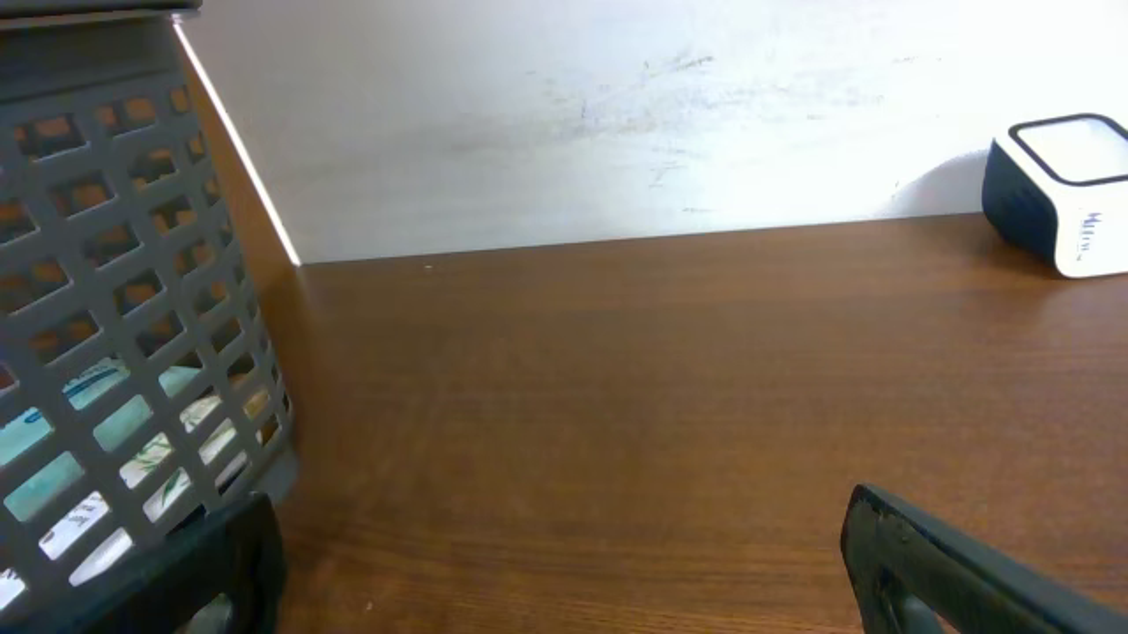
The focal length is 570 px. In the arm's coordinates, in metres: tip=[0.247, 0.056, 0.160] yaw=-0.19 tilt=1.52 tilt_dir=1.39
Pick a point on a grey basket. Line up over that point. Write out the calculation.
Grey basket: at (127, 293)
Going straight down, the gripper lands: below the image
Offset right in the image ≈ -0.204 m
Offset up in the image ≈ 0.164 m
Image right, in the arm's axes = (cos(yaw), sin(yaw)) = (cos(-0.19), sin(-0.19)) = (0.982, -0.189)
Image up, in the arm's axes = (-sin(yaw), cos(yaw)) = (0.189, 0.982)
Move = offset right × image right + offset up × image up = -0.204 × (0.982, -0.189) + 0.164 × (0.189, 0.982) = (-0.169, 0.200) m
Goal = tip + move = (0.247, 0.056) + (-0.169, 0.200) = (0.078, 0.256) m
Distance to move = √((-0.169)² + 0.200²) = 0.262 m
Lined up to begin with (within 0.02 m)? 0.262 ≥ 0.02, so no
